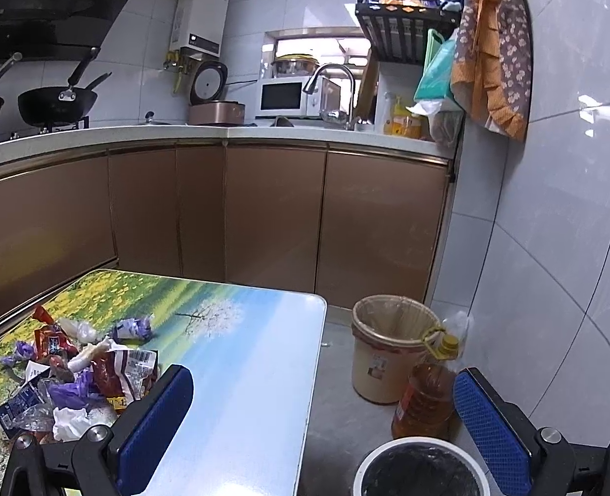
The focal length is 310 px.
- The spot at (304, 246) — depth? [cm]
= 125.8
- The spot at (312, 205) — depth? [cm]
= 119.6
- The black-lined bin at (421, 492) — depth? [cm]
= 45.4
- The spot at (174, 381) — depth? [cm]
= 8.8
- The spot at (273, 257) — depth? [cm]
= 132.2
